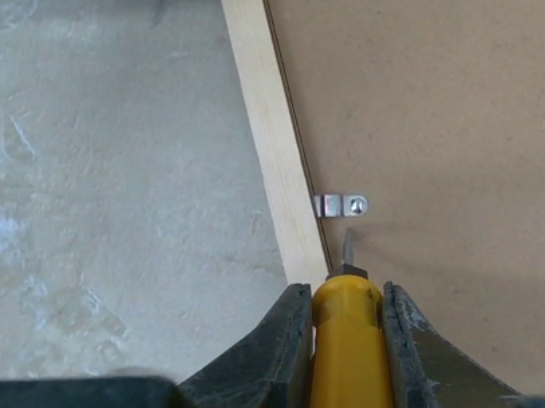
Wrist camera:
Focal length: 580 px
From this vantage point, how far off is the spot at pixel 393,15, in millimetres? 208 millimetres
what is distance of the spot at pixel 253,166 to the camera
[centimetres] 23 centimetres
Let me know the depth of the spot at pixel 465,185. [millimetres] 200 millimetres
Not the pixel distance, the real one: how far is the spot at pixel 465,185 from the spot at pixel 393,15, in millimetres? 67 millimetres
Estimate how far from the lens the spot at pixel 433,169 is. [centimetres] 20 centimetres
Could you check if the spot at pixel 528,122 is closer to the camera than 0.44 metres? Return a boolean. true
